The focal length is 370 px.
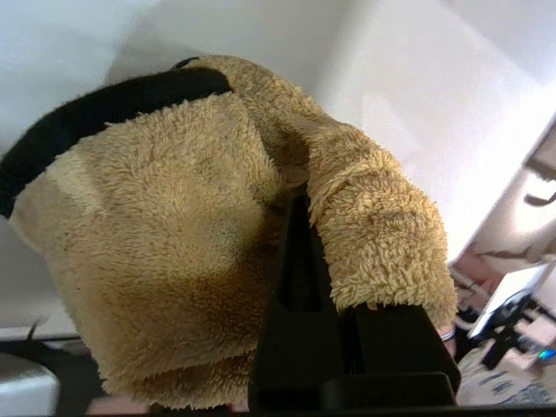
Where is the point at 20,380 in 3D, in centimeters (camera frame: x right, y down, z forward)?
(-19.2, 12.9, 28.7)

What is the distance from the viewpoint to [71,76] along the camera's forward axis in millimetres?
207

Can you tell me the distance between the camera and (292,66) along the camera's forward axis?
0.234m

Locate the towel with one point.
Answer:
[158, 232]

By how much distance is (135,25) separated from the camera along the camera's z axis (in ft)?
0.663

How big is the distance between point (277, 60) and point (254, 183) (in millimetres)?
123

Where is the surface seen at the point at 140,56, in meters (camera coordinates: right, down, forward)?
(-0.075, -0.084, 0.209)

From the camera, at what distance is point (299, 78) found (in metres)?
0.240

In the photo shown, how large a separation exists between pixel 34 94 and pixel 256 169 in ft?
0.488

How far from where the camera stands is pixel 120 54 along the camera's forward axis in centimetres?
20.7

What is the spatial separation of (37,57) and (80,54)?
20 millimetres

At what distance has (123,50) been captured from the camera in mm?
207

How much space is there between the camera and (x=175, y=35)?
8.12 inches

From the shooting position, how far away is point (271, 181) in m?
0.136
